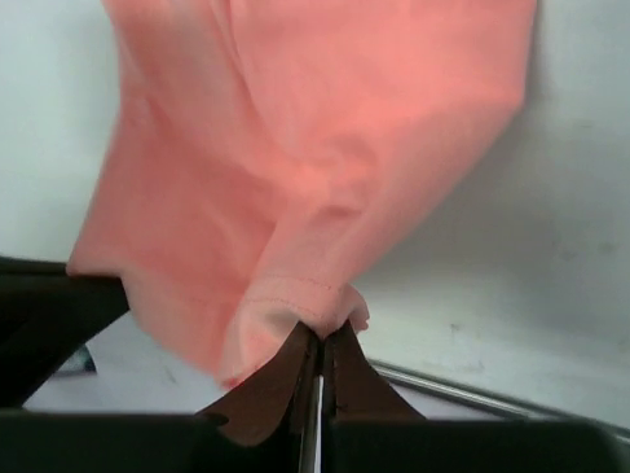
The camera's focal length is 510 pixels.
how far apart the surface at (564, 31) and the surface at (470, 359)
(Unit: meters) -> 0.166 m
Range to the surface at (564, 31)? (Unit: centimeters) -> 16.5 cm
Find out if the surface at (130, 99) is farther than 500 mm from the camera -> No
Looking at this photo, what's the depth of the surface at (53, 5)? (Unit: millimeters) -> 271 mm
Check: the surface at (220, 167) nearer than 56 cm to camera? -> Yes
